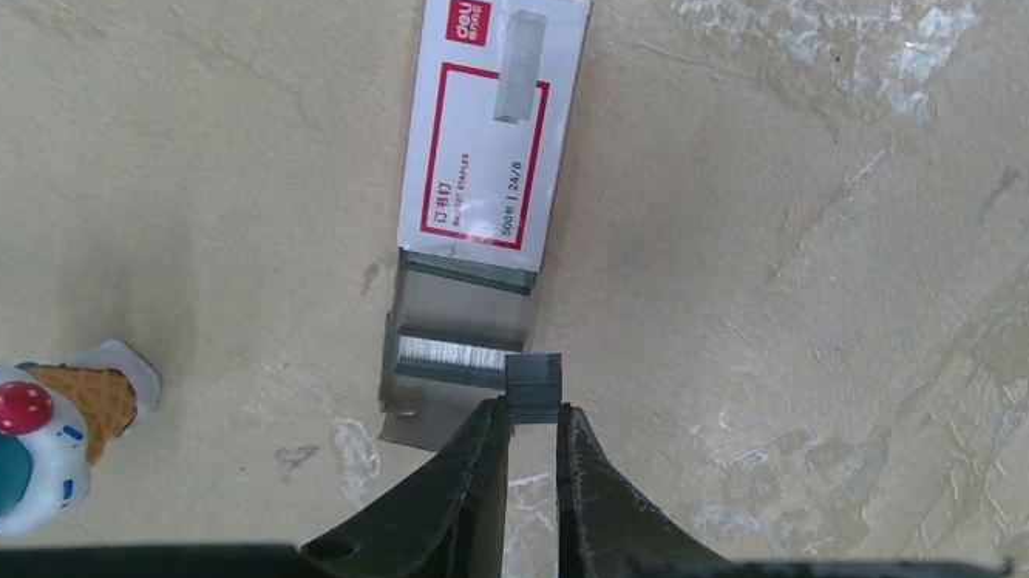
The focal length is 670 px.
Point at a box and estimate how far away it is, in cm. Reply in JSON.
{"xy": [501, 27], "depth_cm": 15.8}
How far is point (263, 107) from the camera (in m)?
0.18
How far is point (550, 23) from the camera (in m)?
0.16
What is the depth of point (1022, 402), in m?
0.20
